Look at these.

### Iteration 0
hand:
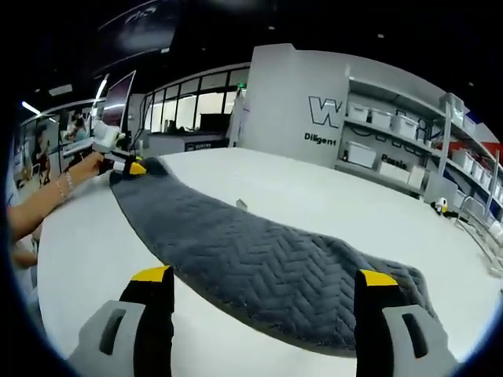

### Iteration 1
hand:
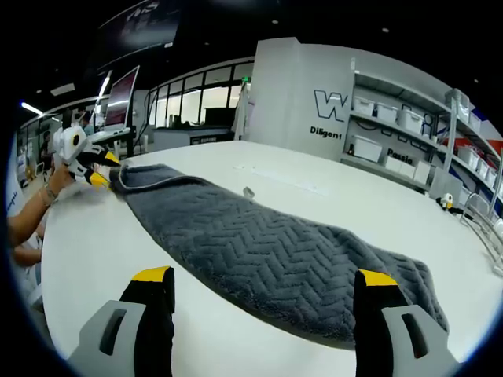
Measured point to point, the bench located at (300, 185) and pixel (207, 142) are 228.2 centimetres apart.
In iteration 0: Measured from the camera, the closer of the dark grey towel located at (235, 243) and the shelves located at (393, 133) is the dark grey towel.
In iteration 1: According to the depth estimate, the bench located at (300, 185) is 44.0 centimetres from the camera.
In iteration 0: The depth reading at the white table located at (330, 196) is 46.0 centimetres.
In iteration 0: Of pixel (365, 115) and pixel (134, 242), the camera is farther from pixel (365, 115).
